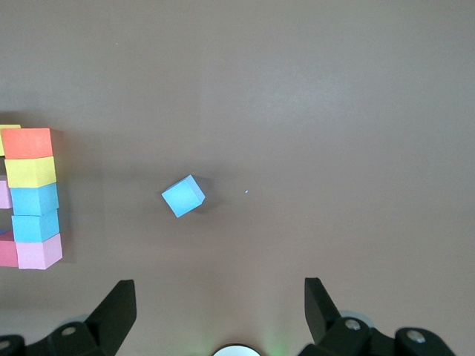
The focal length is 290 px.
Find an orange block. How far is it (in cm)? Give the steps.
Location: (24, 144)
Endpoints: (26, 128), (26, 158)
Size in the image = 158 - 128 = 30 px
Actual size ≈ 6.0 cm
Depth = focal length * actual size / size in the image = 290 * 6.0 / 30 = 58.0 cm
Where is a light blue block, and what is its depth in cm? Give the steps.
Location: (30, 229)
Endpoints: (34, 216), (37, 242)
Size in the image = sqrt((37 - 34)^2 + (242 - 216)^2) = 26 px
Actual size ≈ 5.7 cm
Depth = focal length * actual size / size in the image = 290 * 5.7 / 26 = 63.6 cm
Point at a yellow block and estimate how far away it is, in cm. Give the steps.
Location: (25, 173)
Endpoints: (29, 159), (31, 187)
Size in the image = sqrt((31 - 29)^2 + (187 - 159)^2) = 28 px
Actual size ≈ 5.7 cm
Depth = focal length * actual size / size in the image = 290 * 5.7 / 28 = 59.0 cm
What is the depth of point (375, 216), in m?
0.641
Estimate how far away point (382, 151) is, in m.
0.614
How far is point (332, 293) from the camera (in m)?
0.679
